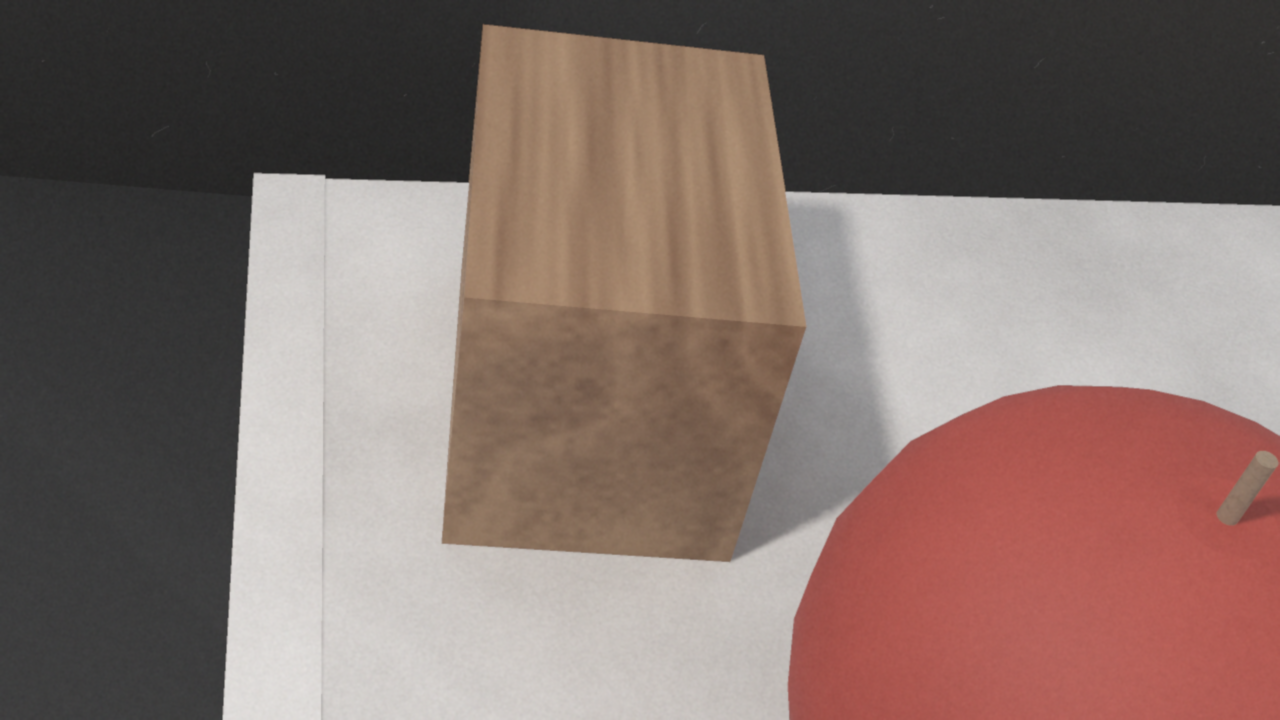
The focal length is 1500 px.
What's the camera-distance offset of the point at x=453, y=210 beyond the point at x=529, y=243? 8.8 cm
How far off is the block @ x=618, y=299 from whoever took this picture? 21.1 cm
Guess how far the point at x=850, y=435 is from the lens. 27.8 cm
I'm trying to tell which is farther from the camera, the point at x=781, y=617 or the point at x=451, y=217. the point at x=451, y=217
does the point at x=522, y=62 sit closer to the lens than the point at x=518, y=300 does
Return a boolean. false
